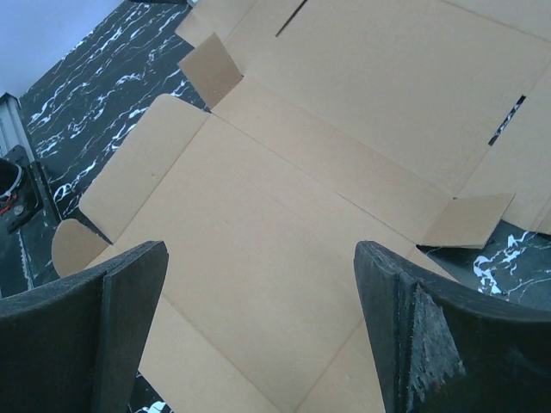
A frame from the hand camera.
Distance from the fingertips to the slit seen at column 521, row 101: thirty-one centimetres.
